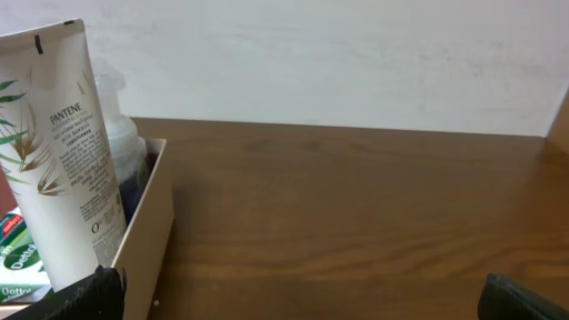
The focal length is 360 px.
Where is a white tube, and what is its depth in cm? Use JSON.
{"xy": [26, 69], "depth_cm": 16.0}
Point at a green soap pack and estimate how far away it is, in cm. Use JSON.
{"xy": [16, 281], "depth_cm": 26.2}
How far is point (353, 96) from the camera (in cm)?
61.4
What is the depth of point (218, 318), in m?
0.283
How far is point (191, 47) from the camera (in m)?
0.552
